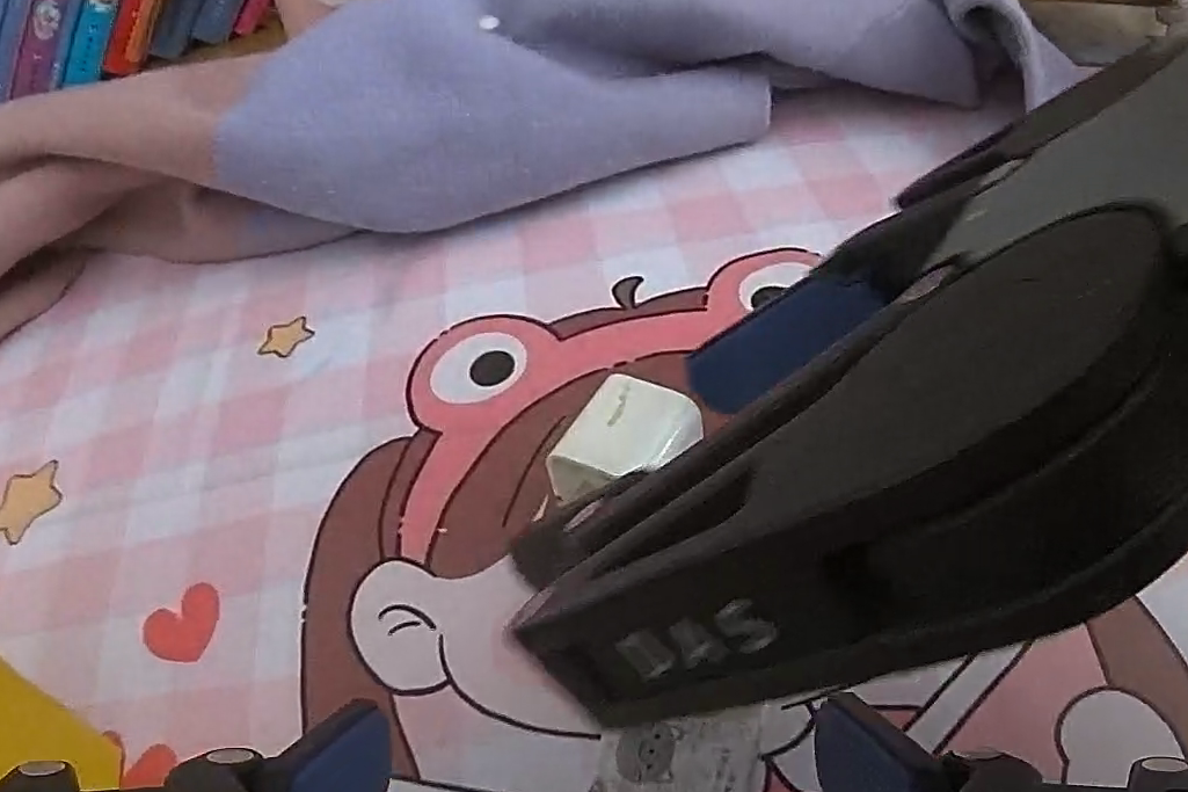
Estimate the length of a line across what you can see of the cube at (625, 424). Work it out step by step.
Physical size ≈ 3.6 cm
Endpoints: (546, 459), (688, 398)
Size in the image = √((688 - 546)² + (459 - 398)²) = 155 px
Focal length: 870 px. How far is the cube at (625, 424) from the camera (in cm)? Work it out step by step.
Depth = focal length × physical size / size in the image = 870 × 3.6 / 155 = 20.2 cm
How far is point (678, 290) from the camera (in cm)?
26.2
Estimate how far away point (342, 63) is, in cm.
25.2
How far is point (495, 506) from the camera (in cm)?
22.1
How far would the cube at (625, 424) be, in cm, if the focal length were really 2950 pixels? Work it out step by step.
Depth = focal length × physical size / size in the image = 2950 × 3.6 / 155 = 68.5 cm
